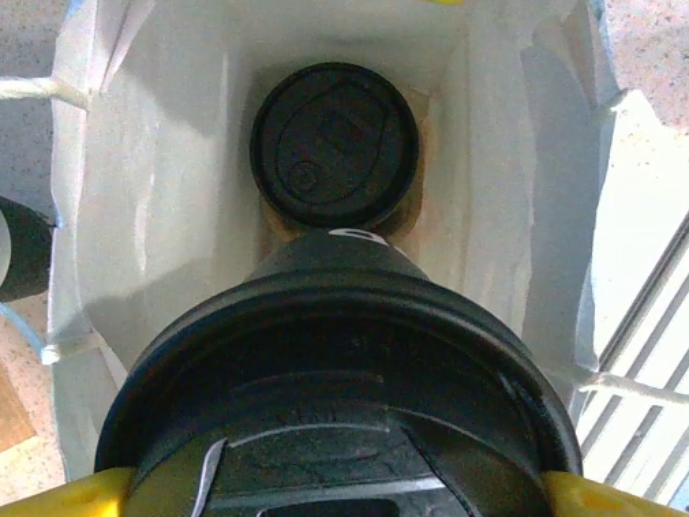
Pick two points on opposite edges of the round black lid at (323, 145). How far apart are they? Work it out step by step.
True size ≈ 8.5 cm
Endpoints: (251, 145), (418, 145)
Size in the image = 418 − 251 = 167 px
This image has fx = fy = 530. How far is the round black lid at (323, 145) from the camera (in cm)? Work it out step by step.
Distance from the camera = focal length × true size ÷ size in the image = 530 × 8.5 ÷ 167 = 27.0 cm
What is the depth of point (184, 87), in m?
0.200
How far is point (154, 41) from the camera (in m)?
0.170
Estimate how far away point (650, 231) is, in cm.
38.5
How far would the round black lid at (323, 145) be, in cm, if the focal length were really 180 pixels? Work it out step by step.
Distance from the camera = focal length × true size ÷ size in the image = 180 × 8.5 ÷ 167 = 9.2 cm
